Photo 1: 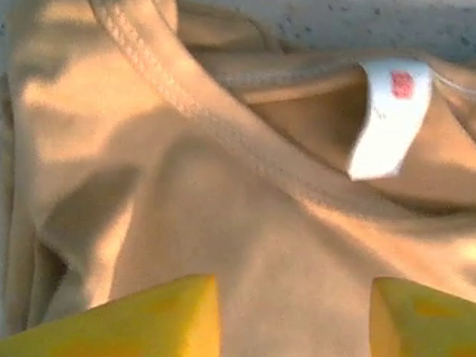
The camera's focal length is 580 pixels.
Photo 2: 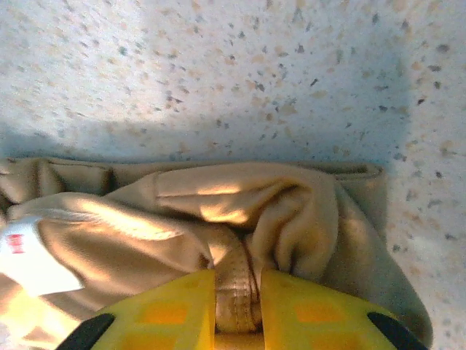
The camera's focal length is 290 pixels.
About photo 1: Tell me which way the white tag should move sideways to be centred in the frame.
left
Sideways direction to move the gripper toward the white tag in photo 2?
left
